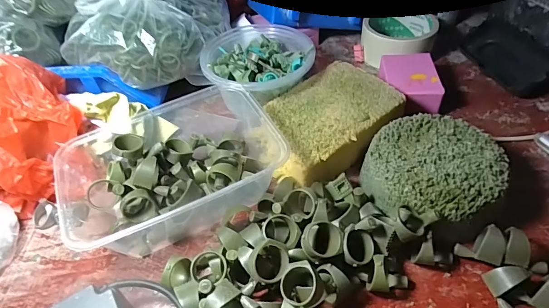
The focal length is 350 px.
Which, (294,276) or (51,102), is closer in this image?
(294,276)

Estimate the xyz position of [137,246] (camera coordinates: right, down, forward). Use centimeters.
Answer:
(-11.1, 7.5, 28.5)

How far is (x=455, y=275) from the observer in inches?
9.90

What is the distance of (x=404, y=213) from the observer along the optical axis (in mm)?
241

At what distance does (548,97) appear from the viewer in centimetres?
37.1

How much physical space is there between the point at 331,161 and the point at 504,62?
0.251 metres

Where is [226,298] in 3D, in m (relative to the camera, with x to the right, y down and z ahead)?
(-0.030, 0.089, 0.217)

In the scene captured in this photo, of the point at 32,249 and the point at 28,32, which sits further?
the point at 28,32

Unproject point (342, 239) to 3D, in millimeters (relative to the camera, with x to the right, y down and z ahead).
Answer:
(46, 58, 239)

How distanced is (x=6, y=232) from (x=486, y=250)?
37.0 cm

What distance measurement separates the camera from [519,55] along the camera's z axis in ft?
1.260

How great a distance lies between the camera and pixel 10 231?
0.291 meters

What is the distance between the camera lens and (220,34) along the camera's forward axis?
1.284 ft

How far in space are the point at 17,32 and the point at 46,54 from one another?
0.100ft

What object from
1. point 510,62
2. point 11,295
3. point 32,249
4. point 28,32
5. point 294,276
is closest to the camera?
point 294,276

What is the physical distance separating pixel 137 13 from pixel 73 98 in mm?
105

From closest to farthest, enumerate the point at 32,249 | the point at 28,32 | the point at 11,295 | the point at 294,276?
the point at 294,276 → the point at 11,295 → the point at 32,249 → the point at 28,32

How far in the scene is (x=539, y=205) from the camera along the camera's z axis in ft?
0.930

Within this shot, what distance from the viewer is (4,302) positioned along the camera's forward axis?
266 mm

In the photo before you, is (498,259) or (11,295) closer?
(498,259)

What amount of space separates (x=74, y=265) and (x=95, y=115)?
5.18 inches

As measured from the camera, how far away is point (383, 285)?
0.231 metres

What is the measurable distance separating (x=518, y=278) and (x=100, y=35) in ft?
1.250
